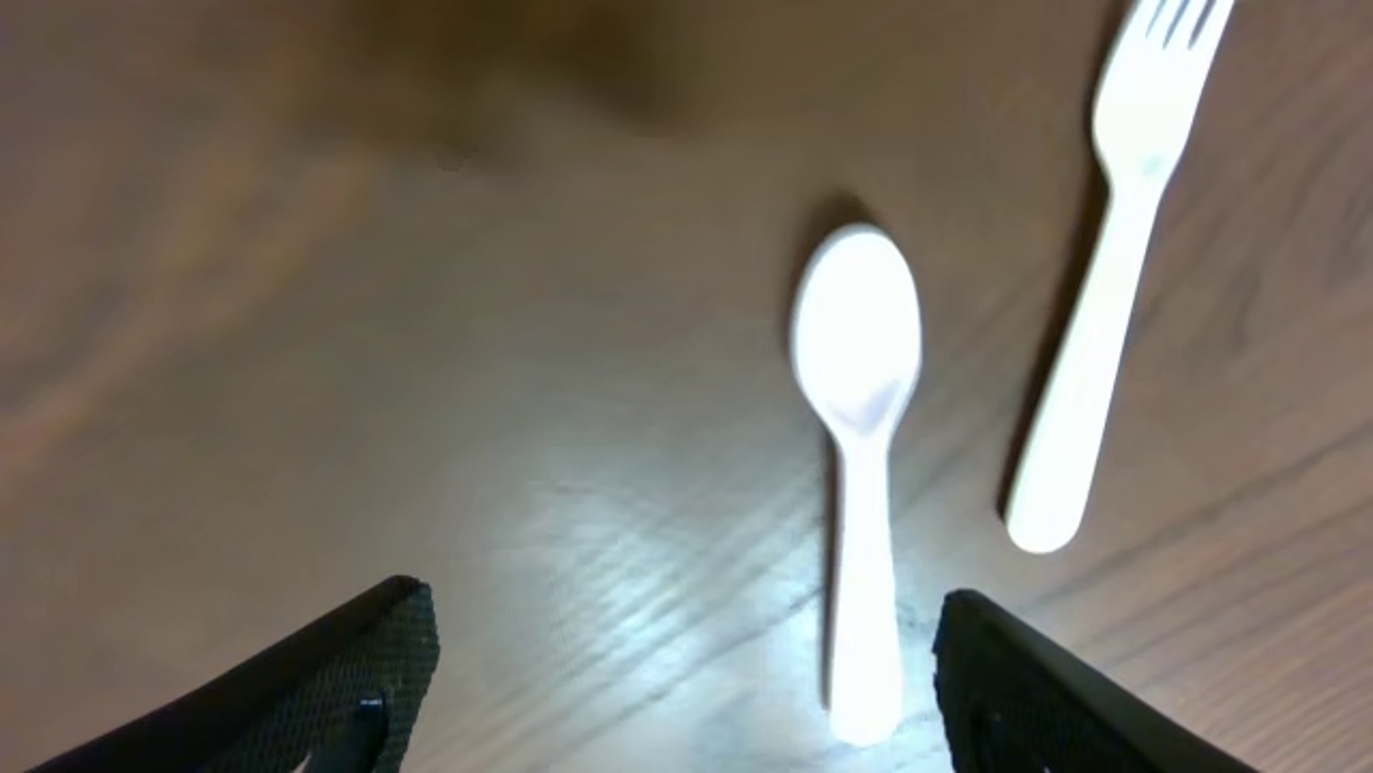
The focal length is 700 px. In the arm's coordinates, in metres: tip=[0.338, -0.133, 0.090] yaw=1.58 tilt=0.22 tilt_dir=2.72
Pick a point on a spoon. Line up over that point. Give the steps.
Spoon: pixel (854, 318)
Where the gripper would land: (648, 428)
Gap right in the picture: about 0.053 m
Gap up in the picture: about 0.032 m
Picture right, in the arm's axes = (cos(yaw), sin(yaw)) = (cos(1.58), sin(1.58)) = (-0.009, 1.000)
Picture up, in the arm's axes = (-sin(yaw), cos(yaw)) = (-1.000, -0.009)
Move = gap right * picture right + gap up * picture up = 0.053 * (-0.009, 1.000) + 0.032 * (-1.000, -0.009) = (-0.032, 0.053) m
Target = tip + move = (0.338, -0.133) + (-0.032, 0.053) = (0.306, -0.080) m
Distance to move = sqrt((-0.032)^2 + 0.053^2) = 0.062 m
Already lined up (within 0.02 m)? 0.062 >= 0.02, so no
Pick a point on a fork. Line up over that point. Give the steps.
Fork: pixel (1170, 33)
Where the gripper would land: (648, 428)
Gap right in the picture: about 0.126 m
Gap up in the picture: about 0.101 m
Picture right, in the arm's axes = (cos(yaw), sin(yaw)) = (cos(1.58), sin(1.58)) = (-0.009, 1.000)
Picture up, in the arm's axes = (-sin(yaw), cos(yaw)) = (-1.000, -0.009)
Move = gap right * picture right + gap up * picture up = 0.126 * (-0.009, 1.000) + 0.101 * (-1.000, -0.009) = (-0.102, 0.125) m
Target = tip + move = (0.338, -0.133) + (-0.102, 0.125) = (0.236, -0.008) m
Distance to move = sqrt((-0.102)^2 + 0.125^2) = 0.161 m
Already lined up (within 0.02 m)? 0.161 >= 0.02, so no
